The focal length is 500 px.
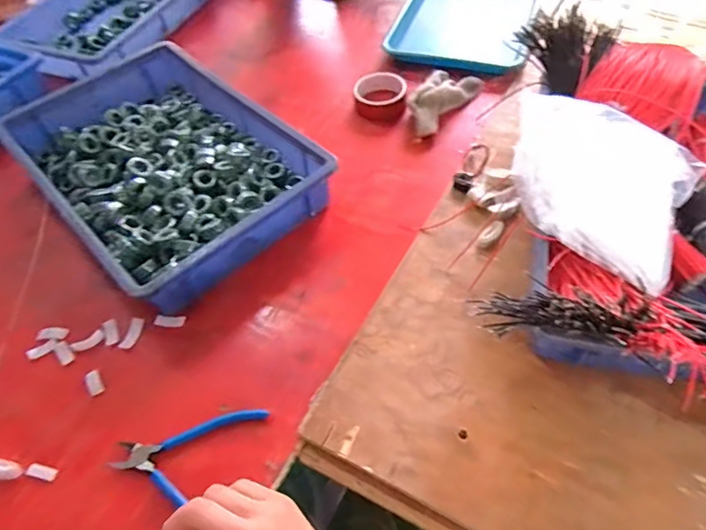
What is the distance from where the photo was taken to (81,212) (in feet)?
2.15

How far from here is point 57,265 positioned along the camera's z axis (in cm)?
71.2

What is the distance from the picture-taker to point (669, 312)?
470mm

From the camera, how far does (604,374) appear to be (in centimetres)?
51.1

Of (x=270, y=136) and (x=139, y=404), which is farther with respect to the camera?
(x=270, y=136)

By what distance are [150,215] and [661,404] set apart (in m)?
0.62

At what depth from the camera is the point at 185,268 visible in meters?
0.56

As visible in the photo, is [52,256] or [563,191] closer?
[563,191]

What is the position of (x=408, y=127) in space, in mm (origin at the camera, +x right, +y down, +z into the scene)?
(87, -213, 773)

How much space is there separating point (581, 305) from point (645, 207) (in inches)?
8.72

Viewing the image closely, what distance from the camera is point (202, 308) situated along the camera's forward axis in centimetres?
62.1

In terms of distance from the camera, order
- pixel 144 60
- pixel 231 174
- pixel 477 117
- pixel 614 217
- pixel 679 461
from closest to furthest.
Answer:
pixel 679 461 → pixel 614 217 → pixel 231 174 → pixel 477 117 → pixel 144 60

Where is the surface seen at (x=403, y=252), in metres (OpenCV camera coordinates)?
(0.065, -0.016, 0.625)

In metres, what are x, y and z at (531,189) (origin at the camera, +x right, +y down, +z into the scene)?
(0.193, -0.082, 0.527)

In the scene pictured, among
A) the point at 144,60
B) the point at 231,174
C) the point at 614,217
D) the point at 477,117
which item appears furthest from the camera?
the point at 144,60

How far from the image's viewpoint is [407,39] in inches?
35.53

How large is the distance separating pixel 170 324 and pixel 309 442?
0.739 ft

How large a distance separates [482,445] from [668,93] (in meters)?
0.50

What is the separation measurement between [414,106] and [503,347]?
407mm

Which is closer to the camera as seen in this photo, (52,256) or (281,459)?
(281,459)

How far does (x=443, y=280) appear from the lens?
1.945 feet

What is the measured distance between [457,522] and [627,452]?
179 mm

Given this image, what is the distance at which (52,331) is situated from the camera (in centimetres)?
62.5
